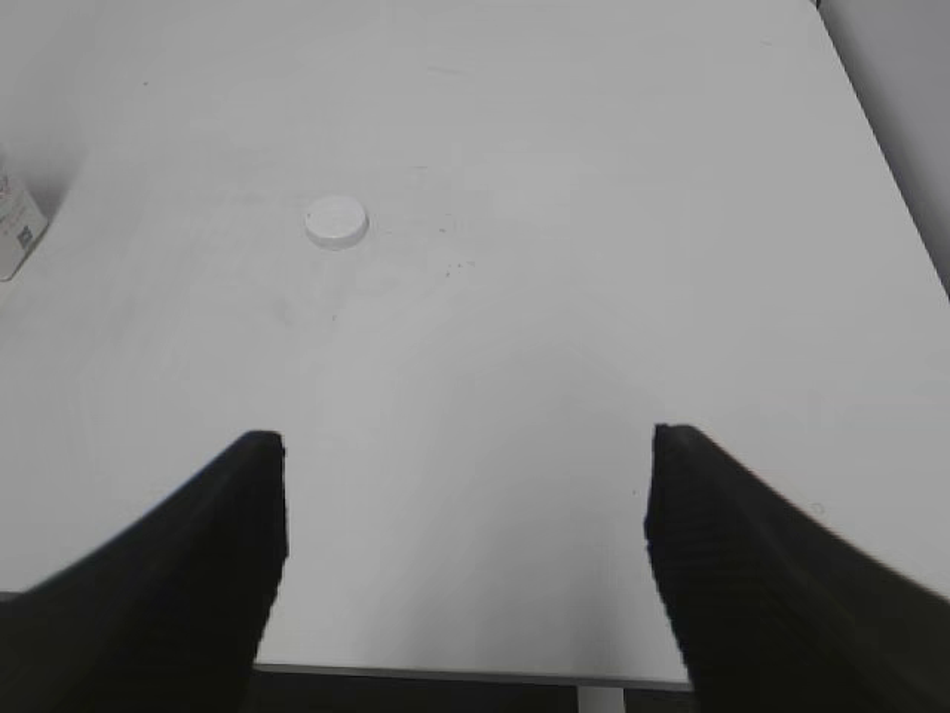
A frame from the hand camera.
As the crow flies, the bottle near column 17, row 223 to the cap near column 337, row 222 is 18.8 cm.
The cap lies at roughly 47.2 cm from the camera.
The cap is roughly 4.2 cm across.
